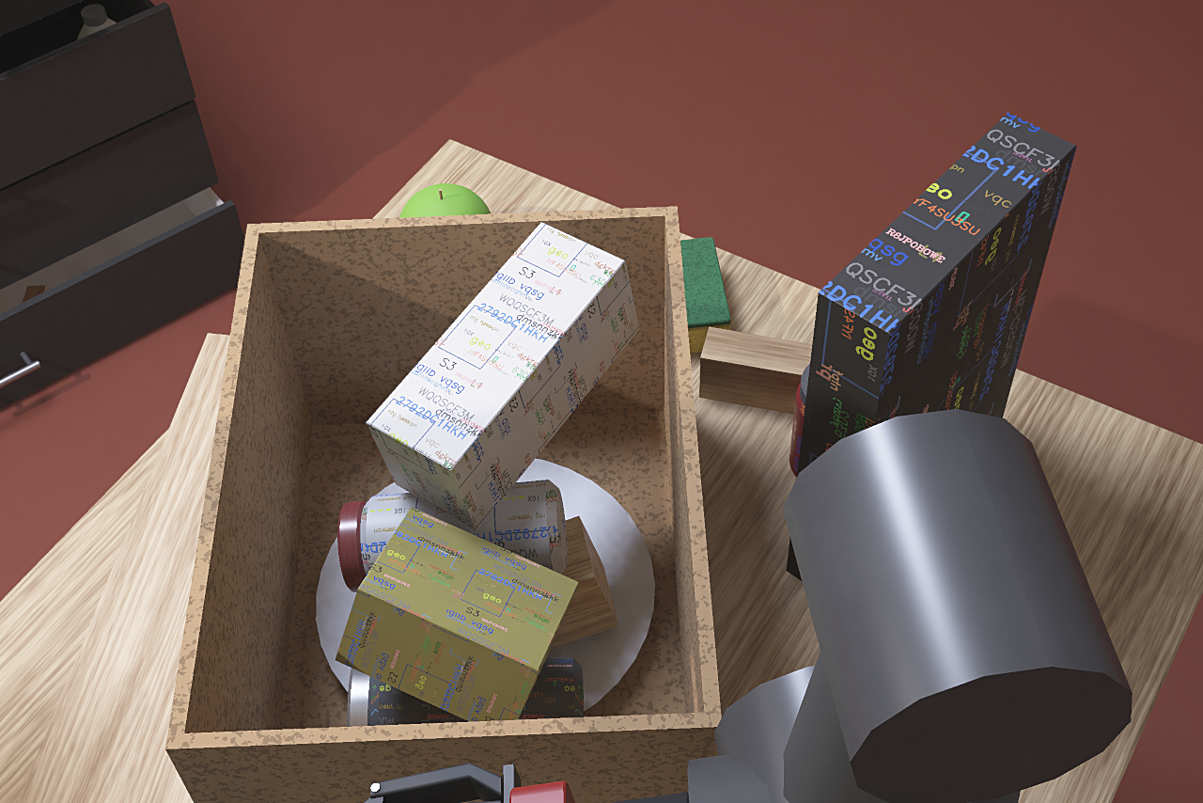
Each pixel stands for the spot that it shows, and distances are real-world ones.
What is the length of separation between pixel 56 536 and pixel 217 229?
48.5cm

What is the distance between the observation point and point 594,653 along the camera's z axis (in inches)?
43.82

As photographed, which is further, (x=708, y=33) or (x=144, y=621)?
(x=708, y=33)

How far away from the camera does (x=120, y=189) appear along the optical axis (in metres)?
2.15

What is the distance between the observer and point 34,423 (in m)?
2.20

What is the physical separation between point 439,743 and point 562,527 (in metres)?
0.22

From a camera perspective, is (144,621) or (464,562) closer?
(464,562)

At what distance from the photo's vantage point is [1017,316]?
3.642 ft

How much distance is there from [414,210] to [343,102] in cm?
135.7

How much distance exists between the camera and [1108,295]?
7.538 feet

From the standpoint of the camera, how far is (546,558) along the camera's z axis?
39.87 inches

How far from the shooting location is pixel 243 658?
1001mm

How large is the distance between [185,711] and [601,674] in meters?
0.33

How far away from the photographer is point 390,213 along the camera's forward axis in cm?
142.3

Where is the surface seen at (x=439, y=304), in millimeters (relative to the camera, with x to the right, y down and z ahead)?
(-119, -71, 1160)

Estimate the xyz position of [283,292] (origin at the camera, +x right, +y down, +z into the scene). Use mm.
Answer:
(-230, -79, 1145)

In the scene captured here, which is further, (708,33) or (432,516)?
(708,33)

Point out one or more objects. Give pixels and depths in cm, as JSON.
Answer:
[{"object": "box", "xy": [455, 620], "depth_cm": 92.1}]
